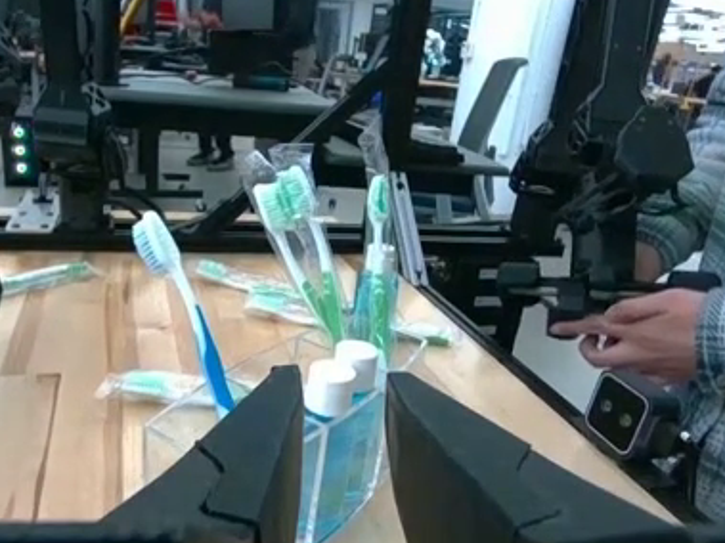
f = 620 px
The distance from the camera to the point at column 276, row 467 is 0.07m.
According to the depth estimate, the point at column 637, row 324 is 0.42m from the camera.
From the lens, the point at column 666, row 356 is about 0.41m away.
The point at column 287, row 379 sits 0.10m from the camera.
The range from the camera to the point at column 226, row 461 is 0.07m.
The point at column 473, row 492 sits 0.07m from the camera.
